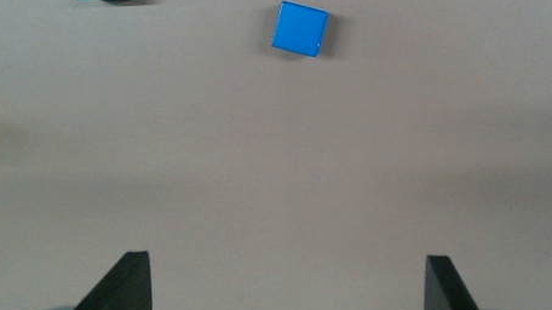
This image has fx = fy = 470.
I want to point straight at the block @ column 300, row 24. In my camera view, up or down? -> up
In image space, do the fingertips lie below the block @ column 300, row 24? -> yes
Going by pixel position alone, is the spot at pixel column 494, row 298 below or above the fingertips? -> below
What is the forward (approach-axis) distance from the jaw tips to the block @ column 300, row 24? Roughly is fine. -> 33 cm
